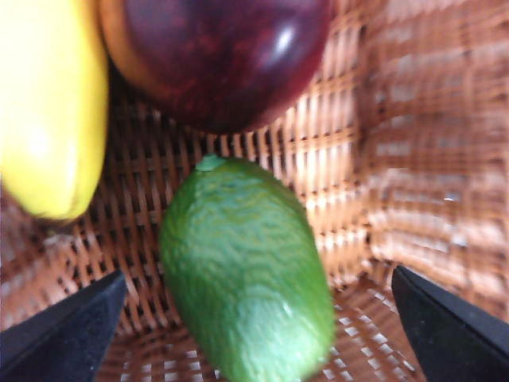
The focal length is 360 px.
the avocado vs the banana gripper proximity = the avocado
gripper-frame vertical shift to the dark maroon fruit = up: 71 mm
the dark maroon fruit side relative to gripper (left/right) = left
